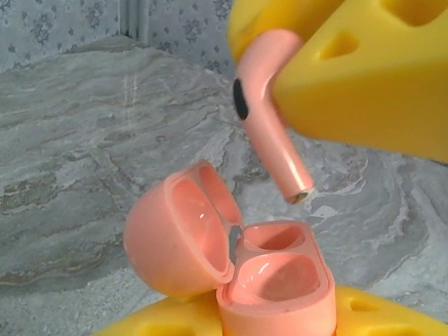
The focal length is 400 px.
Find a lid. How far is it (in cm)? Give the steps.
Pixel: (180, 223)
Edges: (159, 184), (212, 289)
Apparent span = √((212 − 159)² + (289 − 184)²) = 118 px
Physical span ≈ 2.1 cm
Depth = focal length × physical span ÷ apparent span = 400 × 2.1 ÷ 118 = 7.1 cm
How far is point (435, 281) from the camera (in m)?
0.439
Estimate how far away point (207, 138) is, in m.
0.563
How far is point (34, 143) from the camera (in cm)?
47.1
